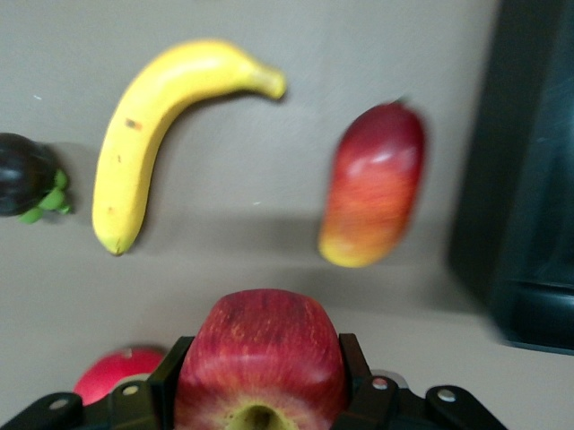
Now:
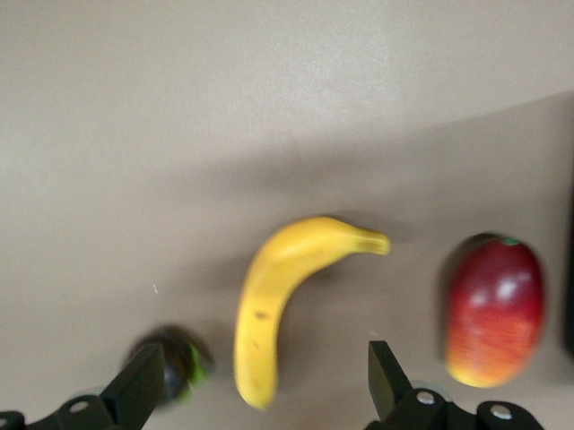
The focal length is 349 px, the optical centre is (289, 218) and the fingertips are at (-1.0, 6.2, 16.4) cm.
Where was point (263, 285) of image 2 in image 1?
[142, 94]
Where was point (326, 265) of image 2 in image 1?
[216, 93]
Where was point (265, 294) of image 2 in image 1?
[142, 103]
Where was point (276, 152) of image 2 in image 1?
out of view
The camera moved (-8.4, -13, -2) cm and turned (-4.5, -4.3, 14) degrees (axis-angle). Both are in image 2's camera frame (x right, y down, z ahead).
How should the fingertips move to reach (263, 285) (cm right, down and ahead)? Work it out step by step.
Match in image 1: (142, 94)
Lens distortion: small
Corrected for the turn = (142, 94) rotated by (4.5, 4.3, -14) degrees = (140, 103)
Shift in y = 103 − 285 = -182 px
Pixels from centre = 103 − 218 = -115 px
Depth = (focal length × move down − pixels from centre × move ahead) / shift = (349 × (-13) − (-115) × (-2)) / (-182) = (-4537 − 230) / (-182) = -4767 / (-182) = 26.2 cm
Right of the camera = (x − centre x) × depth / focal length = (263 − 289) × 26.2 / 349 = -2.0 cm
Down from the camera = (y − centre y) × depth / focal length = (285 − 218) × 26.2 / 349 = 5.0 cm
Offset = (right, down, depth) − fingertips = (-2.0, 5.0, 26.2) − (-1.0, 6.2, 16.4) = (-1.0, -1.2, 9.8) cm
Is that point where the fingertips would close? no
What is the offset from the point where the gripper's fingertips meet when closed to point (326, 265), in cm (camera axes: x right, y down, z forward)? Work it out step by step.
Match in image 1: (216, 93)
Lens distortion: small
Corrected for the turn = (216, 93) rotated by (4.5, 4.3, -14) degrees = (209, 82)
Shift in y = 82 − 265 = -183 px
Pixels from centre = 82 − 218 = -136 px
Depth = (focal length × move down − pixels from centre × move ahead) / shift = (349 × (-13) − (-136) × (-2)) / (-183) = (-4537 − 272) / (-183) = -4809 / (-183) = 26.3 cm
Right of the camera = (x − centre x) × depth / focal length = (326 − 289) × 26.3 / 349 = 2.8 cm
Down from the camera = (y − centre y) × depth / focal length = (265 − 218) × 26.3 / 349 = 3.5 cm
Offset = (right, down, depth) − fingertips = (2.8, 3.5, 26.3) − (-1.0, 6.2, 16.4) = (3.8, -2.7, 9.9) cm
Is that point where the fingertips would close? no
